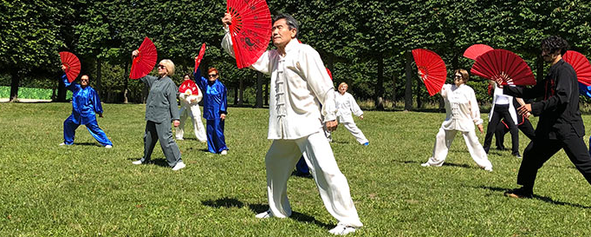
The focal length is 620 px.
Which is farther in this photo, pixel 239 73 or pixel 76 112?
pixel 239 73

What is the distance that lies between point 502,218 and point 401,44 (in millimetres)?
22927

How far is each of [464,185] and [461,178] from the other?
2.34 ft

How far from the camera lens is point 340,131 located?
61.5ft

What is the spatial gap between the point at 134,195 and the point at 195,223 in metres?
1.69

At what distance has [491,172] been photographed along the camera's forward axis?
399 inches

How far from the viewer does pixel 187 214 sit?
6.11m

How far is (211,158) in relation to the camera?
1138 centimetres

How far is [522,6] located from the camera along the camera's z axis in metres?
26.5

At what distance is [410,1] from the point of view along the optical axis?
2813 centimetres

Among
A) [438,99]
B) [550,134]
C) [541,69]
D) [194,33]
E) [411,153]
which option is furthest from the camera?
[438,99]

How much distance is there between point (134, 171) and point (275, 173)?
3.94 metres

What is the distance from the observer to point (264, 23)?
580 centimetres

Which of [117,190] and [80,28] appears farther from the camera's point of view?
[80,28]

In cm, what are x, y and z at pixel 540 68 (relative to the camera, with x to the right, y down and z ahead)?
(1045, -216, 2728)

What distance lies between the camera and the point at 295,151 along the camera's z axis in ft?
19.3

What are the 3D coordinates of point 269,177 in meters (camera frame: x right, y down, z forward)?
(-0.25, 0.57, 6.01)

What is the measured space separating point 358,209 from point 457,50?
25.1 metres

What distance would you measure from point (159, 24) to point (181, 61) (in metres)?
2.51

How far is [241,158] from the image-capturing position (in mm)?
11358

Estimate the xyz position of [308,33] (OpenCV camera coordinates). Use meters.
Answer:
(0.64, -4.12, 30.09)

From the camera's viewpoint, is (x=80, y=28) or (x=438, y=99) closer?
(x=80, y=28)

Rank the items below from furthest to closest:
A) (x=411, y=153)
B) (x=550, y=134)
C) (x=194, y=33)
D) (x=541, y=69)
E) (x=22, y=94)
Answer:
(x=22, y=94)
(x=194, y=33)
(x=541, y=69)
(x=411, y=153)
(x=550, y=134)
